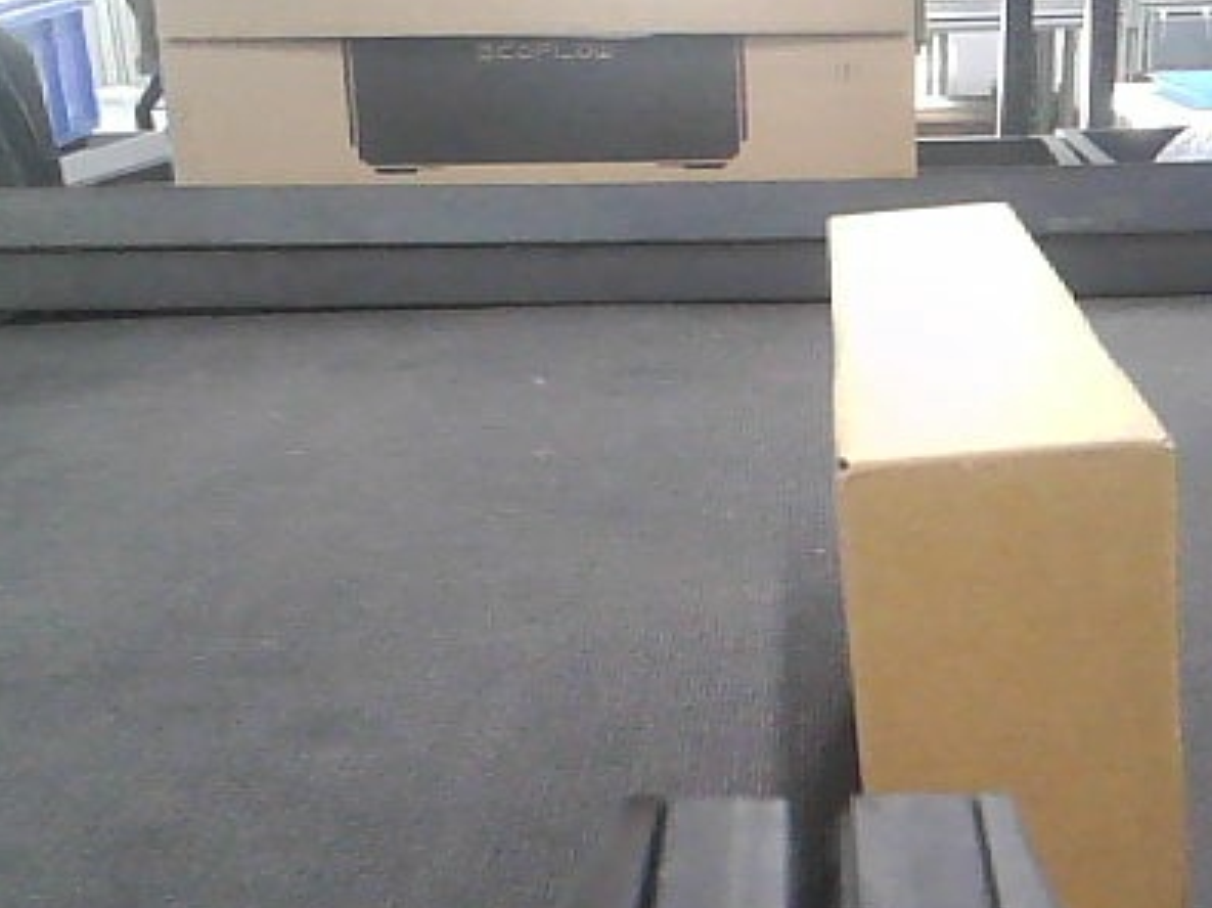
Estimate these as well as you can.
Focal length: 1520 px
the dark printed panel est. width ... 74 mm.
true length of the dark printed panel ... 242 mm.
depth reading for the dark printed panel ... 949 mm.
